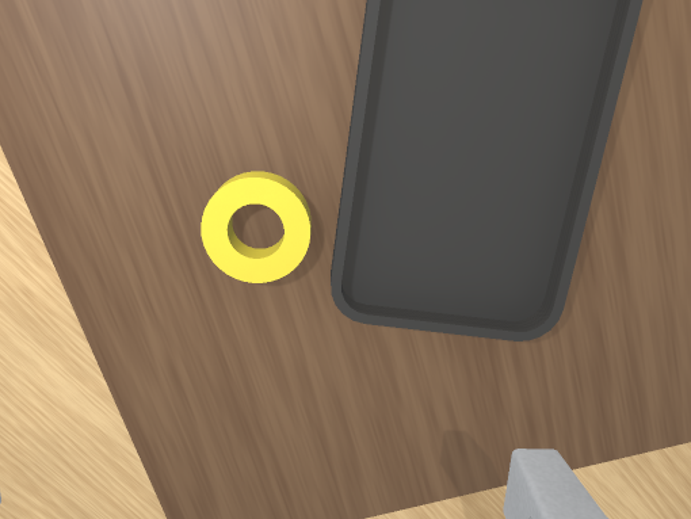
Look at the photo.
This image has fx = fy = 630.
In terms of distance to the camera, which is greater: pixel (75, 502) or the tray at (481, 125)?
Pixel (75, 502).
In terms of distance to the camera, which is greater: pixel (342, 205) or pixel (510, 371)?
Pixel (510, 371).
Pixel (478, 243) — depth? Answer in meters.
Approximately 0.372 metres.
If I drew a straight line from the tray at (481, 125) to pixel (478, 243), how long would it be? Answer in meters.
Approximately 0.068 metres.
